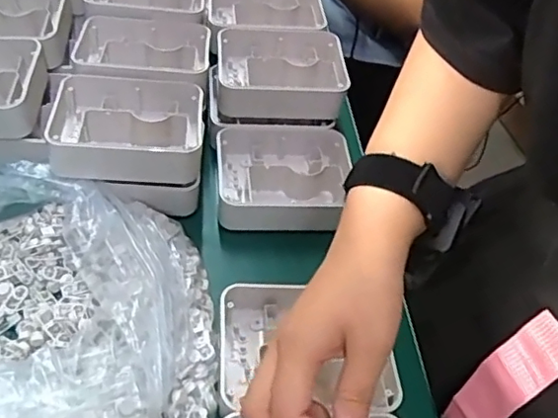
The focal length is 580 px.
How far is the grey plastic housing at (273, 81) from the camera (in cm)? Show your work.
Opposite edges: (214, 74), (347, 74)
Actual size ≈ 13.6 cm
Size in pixels = 347 - 214 = 133 px
Distance = focal length × actual size / size in pixels = 580 × 13.6 / 133 = 59.3 cm
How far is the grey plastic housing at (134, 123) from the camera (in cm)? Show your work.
Opposite edges: (47, 124), (204, 135)
Actual size ≈ 14.0 cm
Size in pixels = √((204 - 47)² + (135 - 124)²) = 157 px
Distance = focal length × actual size / size in pixels = 580 × 14.0 / 157 = 51.7 cm
